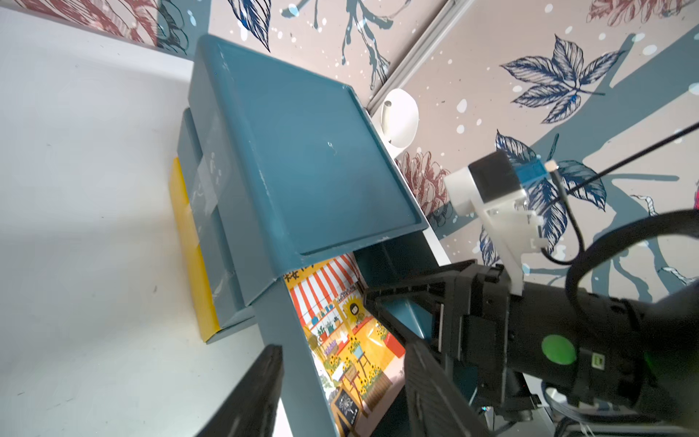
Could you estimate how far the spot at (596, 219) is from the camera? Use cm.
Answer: It's 55.7 cm away.
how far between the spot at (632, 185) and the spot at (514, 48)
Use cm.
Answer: Around 39.8 cm.
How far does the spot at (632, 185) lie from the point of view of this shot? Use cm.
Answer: Looks like 51.3 cm.
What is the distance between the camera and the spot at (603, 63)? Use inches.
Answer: The camera is 20.5 in from the spot at (603, 63).
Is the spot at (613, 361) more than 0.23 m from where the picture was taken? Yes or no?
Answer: No.
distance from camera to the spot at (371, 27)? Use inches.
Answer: The spot at (371, 27) sits about 27.6 in away.
